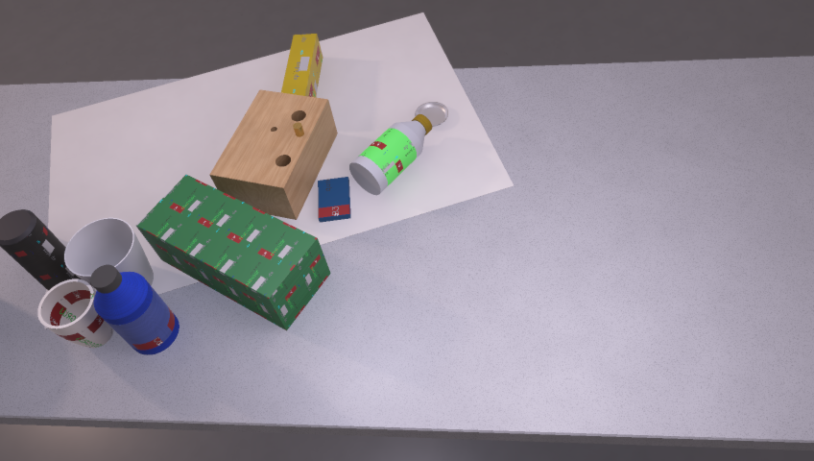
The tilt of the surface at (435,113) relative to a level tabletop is 0°.
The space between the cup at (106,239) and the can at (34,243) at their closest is 1.8 cm.
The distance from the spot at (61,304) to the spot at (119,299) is 13.2 cm.
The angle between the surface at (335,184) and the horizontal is 0°.
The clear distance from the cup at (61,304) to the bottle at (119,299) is 1.1 cm.
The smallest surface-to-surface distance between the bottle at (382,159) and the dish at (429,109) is 1.4 cm.
